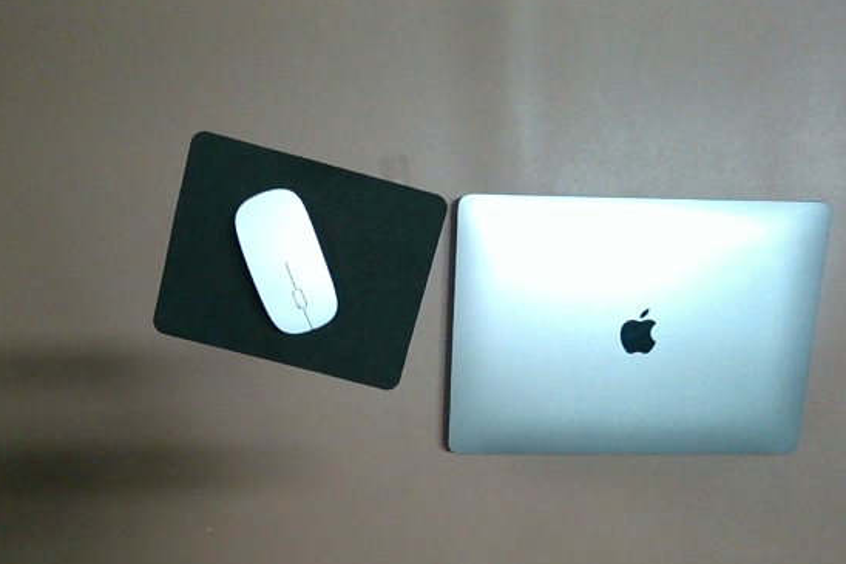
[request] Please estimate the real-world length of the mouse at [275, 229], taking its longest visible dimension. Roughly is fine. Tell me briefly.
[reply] The estimated length of the mouse at [275, 229] is 4 in.
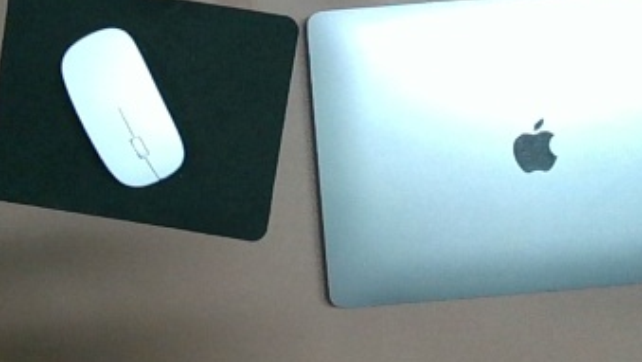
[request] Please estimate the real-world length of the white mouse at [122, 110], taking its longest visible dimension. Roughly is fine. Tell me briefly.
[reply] The estimated length of the white mouse at [122, 110] is 4 in.
